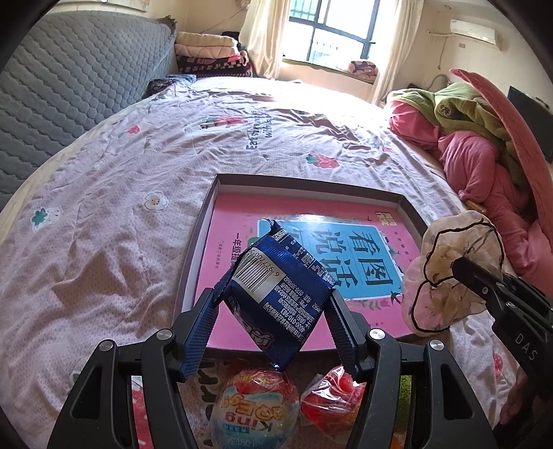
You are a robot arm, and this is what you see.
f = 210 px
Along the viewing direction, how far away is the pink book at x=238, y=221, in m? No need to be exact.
approximately 0.26 m
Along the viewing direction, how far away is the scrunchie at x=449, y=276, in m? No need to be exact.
approximately 0.12 m
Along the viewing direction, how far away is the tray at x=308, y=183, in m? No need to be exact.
approximately 0.30 m
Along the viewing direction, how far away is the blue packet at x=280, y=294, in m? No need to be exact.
approximately 0.10 m
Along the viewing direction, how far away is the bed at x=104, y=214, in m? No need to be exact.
approximately 0.22 m
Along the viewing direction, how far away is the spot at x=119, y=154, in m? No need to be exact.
approximately 0.33 m
